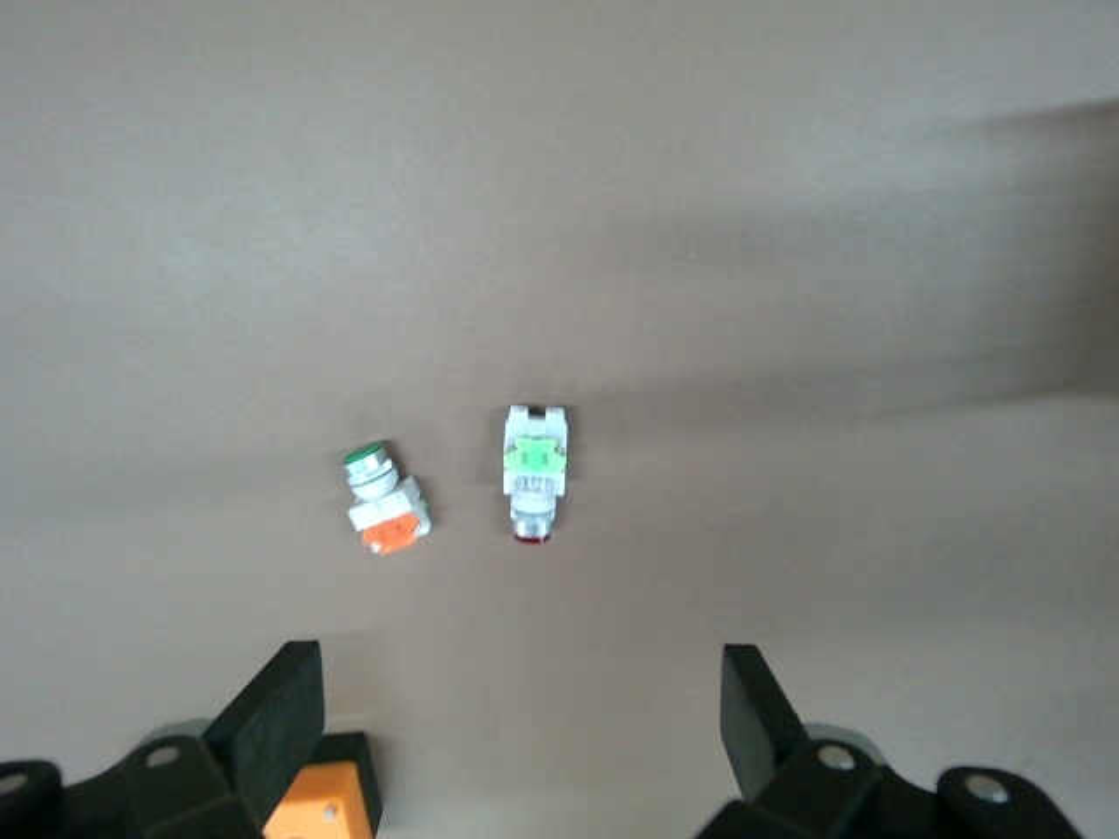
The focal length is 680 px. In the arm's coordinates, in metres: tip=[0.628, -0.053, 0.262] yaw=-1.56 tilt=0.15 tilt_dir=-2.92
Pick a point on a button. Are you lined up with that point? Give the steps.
Button: pixel (535, 465)
Where the gripper would land: (533, 438)
Error right in the image: about 0.001 m
Error up in the image: about -0.016 m
Image right, in the arm's axes = (cos(yaw), sin(yaw)) = (cos(-1.56), sin(-1.56)) = (0.011, -1.000)
Image up, in the arm's axes = (-sin(yaw), cos(yaw)) = (1.000, 0.011)
Move = error right * image right + error up * image up = 0.001 * (0.011, -1.000) + (-0.016) * (1.000, 0.011) = (-0.016, -0.001) m
Goal = tip + move = (0.628, -0.053) + (-0.016, -0.001) = (0.612, -0.054) m
Distance to move = sqrt((-0.016)^2 + (-0.001)^2) = 0.016 m
Lined up (within 0.02 m)? 0.016 < 0.02, so yes
